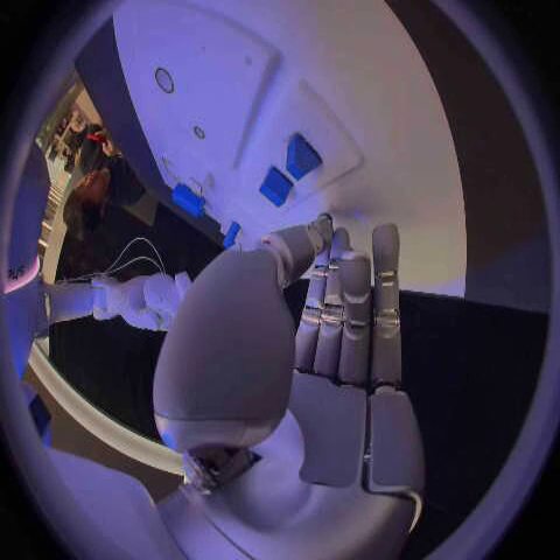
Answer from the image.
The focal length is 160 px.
camera to point (188, 123) distance pls
Answer in centimetres.
10.3

How distant is point (296, 159) from the board at (385, 130)? Answer in centimetres.
5.2

What's the depth of the board at (385, 130) in this frame? Answer in centimetres.
5.7

What's the distance from my viewpoint to point (245, 133)? Answer in centimetres.
9.8

Need the closer of point (296, 159) and point (320, 177) to the camera.
point (296, 159)

